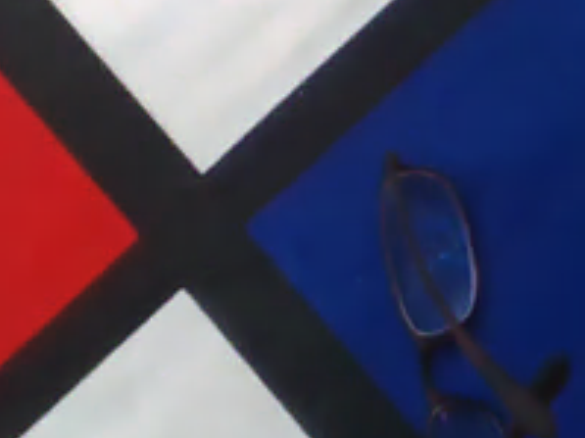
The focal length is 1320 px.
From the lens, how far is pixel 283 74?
403 millimetres

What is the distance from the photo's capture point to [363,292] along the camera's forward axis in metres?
0.397

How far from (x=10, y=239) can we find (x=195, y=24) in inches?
3.47

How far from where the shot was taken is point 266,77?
40.4cm

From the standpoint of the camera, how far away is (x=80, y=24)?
0.416m

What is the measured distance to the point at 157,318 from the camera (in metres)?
0.409

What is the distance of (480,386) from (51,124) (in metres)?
0.154

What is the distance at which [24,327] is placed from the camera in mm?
418

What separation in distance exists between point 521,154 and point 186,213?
103 millimetres

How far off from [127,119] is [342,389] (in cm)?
10.6

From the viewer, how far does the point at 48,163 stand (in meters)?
0.417

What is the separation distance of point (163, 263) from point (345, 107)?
0.241 feet

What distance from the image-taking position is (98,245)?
41.4 cm

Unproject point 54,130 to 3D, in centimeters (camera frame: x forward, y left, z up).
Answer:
(41.7, 7.4, 2.8)

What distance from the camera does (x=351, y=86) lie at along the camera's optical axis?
0.399 meters

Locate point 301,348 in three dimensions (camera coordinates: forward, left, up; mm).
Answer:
(400, -3, -39)

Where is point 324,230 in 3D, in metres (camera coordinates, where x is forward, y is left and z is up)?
(0.399, -0.010, -0.004)

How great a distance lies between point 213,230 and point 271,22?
0.217 feet
